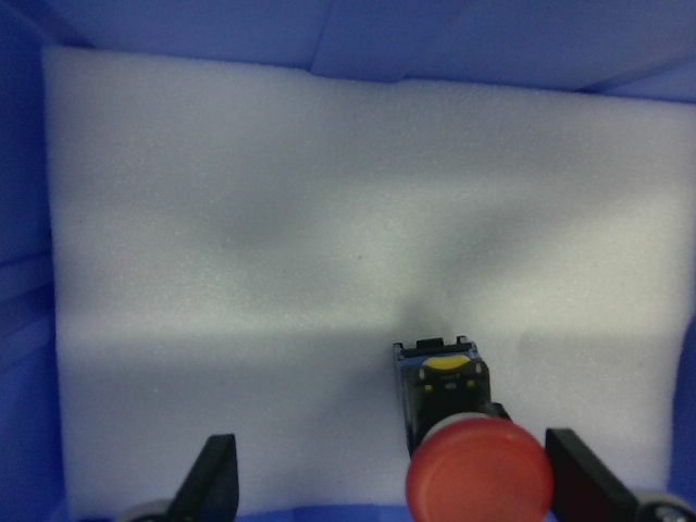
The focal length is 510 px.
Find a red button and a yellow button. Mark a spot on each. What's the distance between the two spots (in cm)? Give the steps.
Red button: at (482, 470), depth ≈ 14.1 cm
Yellow button: at (455, 361), depth ≈ 18.3 cm
Offset across the image ≈ 2.2 cm
Depth offset = 18.3 - 14.1 = 4.2 cm
Distance = √(offset across the image² + depth offset²) = √(2.2² + 4.2²) = 4.7 cm
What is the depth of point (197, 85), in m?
0.183
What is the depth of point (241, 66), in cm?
18.4
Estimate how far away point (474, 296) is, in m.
0.208
